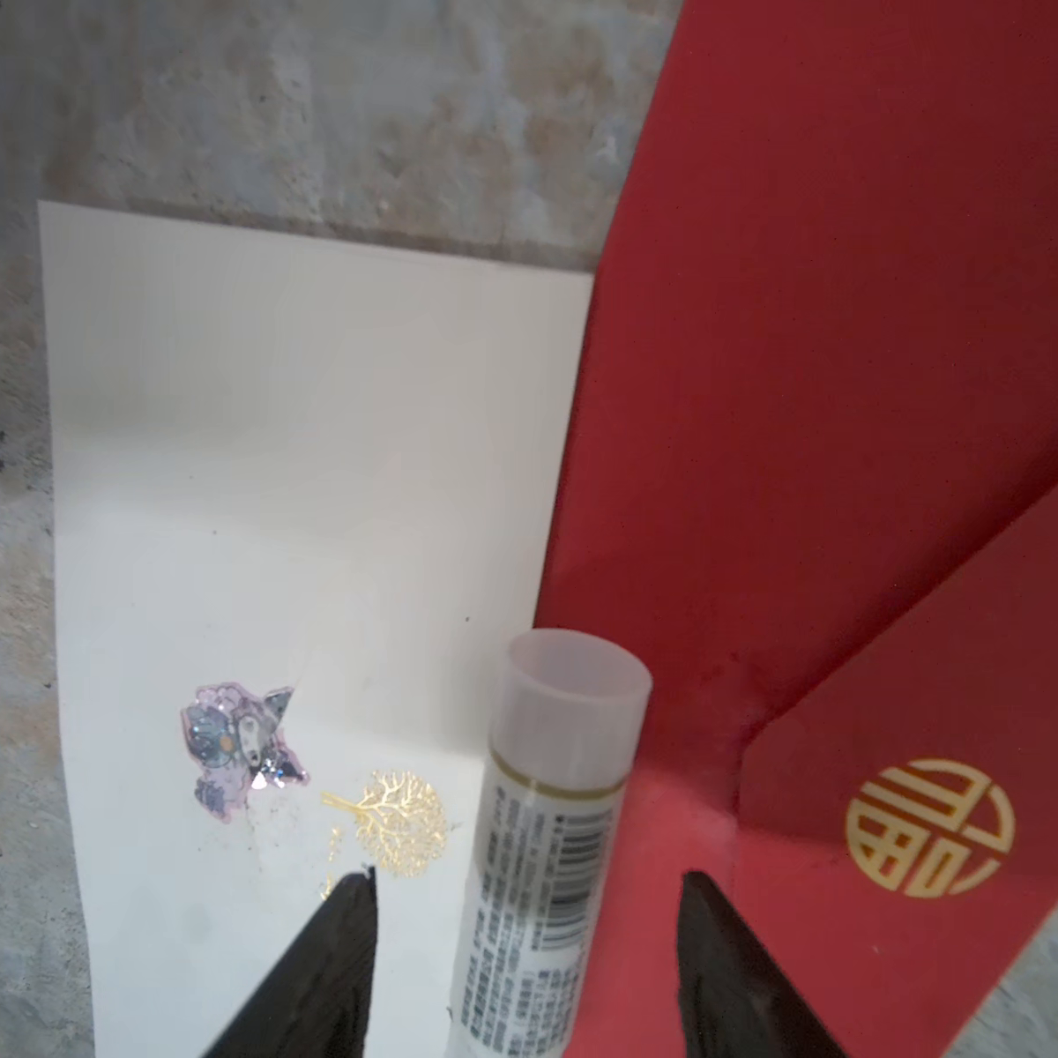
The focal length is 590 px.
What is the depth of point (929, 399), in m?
0.090
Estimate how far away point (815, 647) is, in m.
0.101
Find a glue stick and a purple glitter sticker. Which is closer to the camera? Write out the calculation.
Glue stick: pixel (574, 685), depth ≈ 9.1 cm
Purple glitter sticker: pixel (234, 740), depth ≈ 13.6 cm
Depths: 9.1 < 13.6
Answer: glue stick
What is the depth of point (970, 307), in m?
0.086
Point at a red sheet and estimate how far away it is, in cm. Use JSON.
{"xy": [957, 214], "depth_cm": 8.4}
